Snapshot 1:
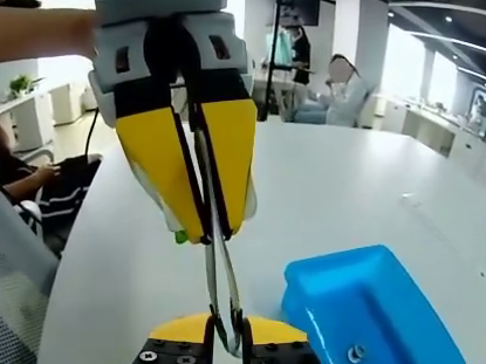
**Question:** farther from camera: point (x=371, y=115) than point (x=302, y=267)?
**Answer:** Yes

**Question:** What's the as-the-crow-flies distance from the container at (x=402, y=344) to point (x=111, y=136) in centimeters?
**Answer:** Looks like 296 centimetres.

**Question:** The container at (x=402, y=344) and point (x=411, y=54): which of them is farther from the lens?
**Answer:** Point (x=411, y=54) sits farther back.

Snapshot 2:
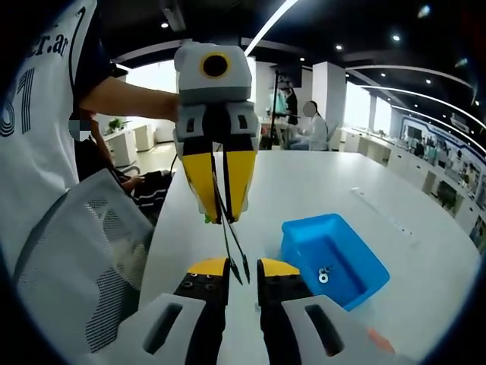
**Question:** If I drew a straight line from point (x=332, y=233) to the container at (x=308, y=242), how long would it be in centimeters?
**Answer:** About 5 centimetres, straight-line.

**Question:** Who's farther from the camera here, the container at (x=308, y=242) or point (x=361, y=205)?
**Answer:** I'd go with point (x=361, y=205).

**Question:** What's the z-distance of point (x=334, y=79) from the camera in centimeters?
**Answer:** I'd estimate 295 centimetres.

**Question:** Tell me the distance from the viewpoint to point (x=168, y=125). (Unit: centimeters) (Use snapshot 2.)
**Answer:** Its depth is about 376 centimetres.

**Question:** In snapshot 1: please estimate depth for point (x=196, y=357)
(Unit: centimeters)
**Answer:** Around 7 centimetres.

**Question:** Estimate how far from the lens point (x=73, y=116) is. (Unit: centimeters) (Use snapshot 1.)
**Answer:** Depth: 314 centimetres.

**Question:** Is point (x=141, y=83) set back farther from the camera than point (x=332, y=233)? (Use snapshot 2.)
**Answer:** Yes

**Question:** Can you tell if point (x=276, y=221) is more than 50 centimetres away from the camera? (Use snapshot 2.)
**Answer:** No

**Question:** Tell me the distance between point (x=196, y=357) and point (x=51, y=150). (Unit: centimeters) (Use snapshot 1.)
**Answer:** They're about 118 centimetres apart.

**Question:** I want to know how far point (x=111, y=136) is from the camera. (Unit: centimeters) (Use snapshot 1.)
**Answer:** 253 centimetres.

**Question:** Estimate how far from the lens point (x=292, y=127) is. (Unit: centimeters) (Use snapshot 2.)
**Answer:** That's 227 centimetres.

